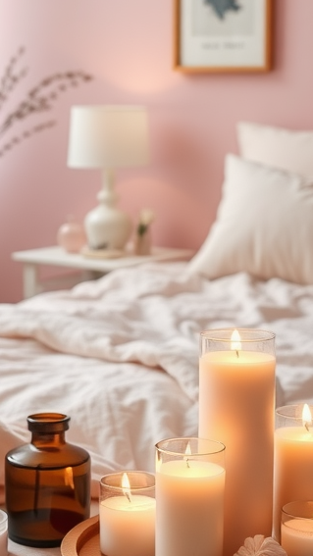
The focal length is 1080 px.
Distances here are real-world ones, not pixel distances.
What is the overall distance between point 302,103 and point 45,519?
2.57m

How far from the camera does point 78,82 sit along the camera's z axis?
4.17m

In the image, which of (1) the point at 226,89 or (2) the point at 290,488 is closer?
(2) the point at 290,488

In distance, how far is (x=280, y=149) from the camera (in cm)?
348

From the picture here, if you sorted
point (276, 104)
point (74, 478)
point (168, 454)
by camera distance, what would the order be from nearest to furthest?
point (168, 454) → point (74, 478) → point (276, 104)

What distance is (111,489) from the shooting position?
1.21m

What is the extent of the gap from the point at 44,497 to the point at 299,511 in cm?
34

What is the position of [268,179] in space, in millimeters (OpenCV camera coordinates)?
(337, -296, 3239)

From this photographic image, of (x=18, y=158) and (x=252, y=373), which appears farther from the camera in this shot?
(x=18, y=158)

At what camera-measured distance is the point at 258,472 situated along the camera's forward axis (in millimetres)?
1182

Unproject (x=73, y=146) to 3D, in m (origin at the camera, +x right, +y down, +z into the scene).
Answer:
(-0.30, -0.47, 3.81)

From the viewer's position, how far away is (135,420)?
170cm

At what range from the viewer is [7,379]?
1.90 metres

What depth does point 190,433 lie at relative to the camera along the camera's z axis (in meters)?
1.72

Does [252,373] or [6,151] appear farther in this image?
[6,151]

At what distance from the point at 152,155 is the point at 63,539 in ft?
9.42

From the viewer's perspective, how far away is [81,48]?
415cm

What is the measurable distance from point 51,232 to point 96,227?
1.84 ft

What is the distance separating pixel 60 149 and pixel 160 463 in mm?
3220

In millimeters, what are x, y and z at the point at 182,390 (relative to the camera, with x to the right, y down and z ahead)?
(46, 195, 1888)

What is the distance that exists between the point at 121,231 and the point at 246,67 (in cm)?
73

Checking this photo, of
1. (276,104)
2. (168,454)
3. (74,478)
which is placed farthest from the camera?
(276,104)

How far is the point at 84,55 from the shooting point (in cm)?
415
